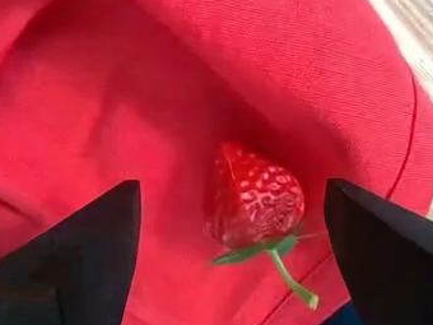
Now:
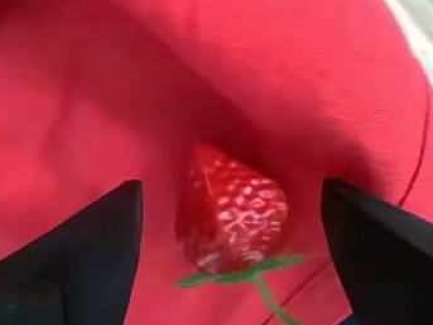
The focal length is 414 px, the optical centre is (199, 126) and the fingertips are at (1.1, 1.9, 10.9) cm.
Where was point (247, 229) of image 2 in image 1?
[265, 207]
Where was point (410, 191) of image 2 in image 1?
[400, 180]
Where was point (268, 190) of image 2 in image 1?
[282, 176]
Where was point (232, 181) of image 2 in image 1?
[252, 168]
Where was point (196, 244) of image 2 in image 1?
[221, 220]
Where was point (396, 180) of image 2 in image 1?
[387, 169]
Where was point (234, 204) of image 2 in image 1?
[254, 187]
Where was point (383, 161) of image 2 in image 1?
[375, 152]
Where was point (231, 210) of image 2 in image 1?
[251, 192]
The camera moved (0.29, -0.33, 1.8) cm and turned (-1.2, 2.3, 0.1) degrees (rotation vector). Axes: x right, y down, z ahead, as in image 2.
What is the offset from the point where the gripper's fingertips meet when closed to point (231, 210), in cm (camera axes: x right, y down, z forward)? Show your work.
Same point in image 1: (251, 192)
Lens distortion: small
With the camera's turn undone = (251, 192) rotated by (1.2, -2.3, -0.1) degrees = (234, 183)
Shift in y = 183 - 210 = -27 px
Pixels from centre = 183 - 126 = 57 px
Depth = (focal length · move down - pixels from centre · move ahead) / shift = (414 · (-0.33) - 57 · 1.8) / (-27) = (-136.62 - 102.6) / (-27) = -239.22 / (-27) = 8.9 cm
Right of the camera = (x - centre x) · depth / focal length = (231 - 199) · 8.9 / 414 = 0.7 cm
Down from the camera = (y - centre y) · depth / focal length = (210 - 126) · 8.9 / 414 = 1.8 cm
From the fingertips = (right, down, depth) - fingertips = (0.7, 1.8, 8.9) - (1.1, 1.9, 10.9) = (-0.4, -0.1, -2.0) cm
Between the fingers? yes
